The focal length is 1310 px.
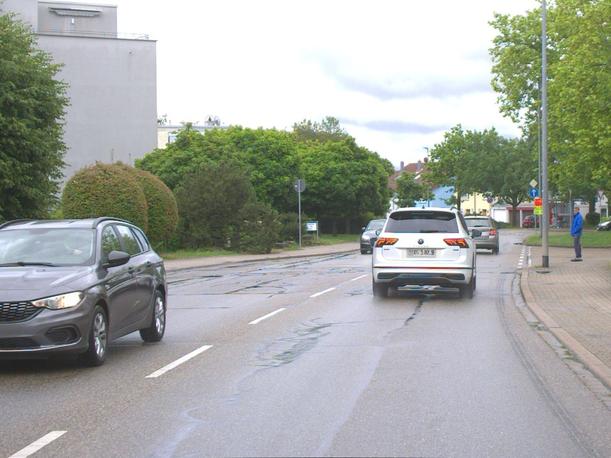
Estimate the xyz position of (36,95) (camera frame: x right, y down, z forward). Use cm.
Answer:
(-696, -344, 3396)

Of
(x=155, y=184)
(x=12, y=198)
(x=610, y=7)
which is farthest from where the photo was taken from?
(x=610, y=7)

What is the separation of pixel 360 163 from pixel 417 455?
6515cm

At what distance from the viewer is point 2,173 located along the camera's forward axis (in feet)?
108

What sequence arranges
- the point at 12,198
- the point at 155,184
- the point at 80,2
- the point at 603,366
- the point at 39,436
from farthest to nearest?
the point at 80,2, the point at 155,184, the point at 12,198, the point at 603,366, the point at 39,436

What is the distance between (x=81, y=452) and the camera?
329 inches

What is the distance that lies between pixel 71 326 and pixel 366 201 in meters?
62.0

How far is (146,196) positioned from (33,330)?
107 ft

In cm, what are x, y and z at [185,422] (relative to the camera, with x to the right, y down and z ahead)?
(-87, 139, 946)

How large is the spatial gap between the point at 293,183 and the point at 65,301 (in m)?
52.4

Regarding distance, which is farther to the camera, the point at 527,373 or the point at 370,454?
the point at 527,373

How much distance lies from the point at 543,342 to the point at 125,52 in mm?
57119

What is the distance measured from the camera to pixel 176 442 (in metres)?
8.78

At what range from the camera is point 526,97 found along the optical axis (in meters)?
72.8

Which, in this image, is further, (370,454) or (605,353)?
(605,353)

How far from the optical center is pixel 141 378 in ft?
39.5

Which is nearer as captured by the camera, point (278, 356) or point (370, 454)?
point (370, 454)

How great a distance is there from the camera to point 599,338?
15.9m

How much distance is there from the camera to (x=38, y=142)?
33412 millimetres

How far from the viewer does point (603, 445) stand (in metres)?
8.61

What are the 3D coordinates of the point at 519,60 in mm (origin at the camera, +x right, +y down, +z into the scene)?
(11536, -9015, 70333)

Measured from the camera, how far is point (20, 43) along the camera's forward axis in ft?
113

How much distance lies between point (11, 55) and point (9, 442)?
85.3 ft
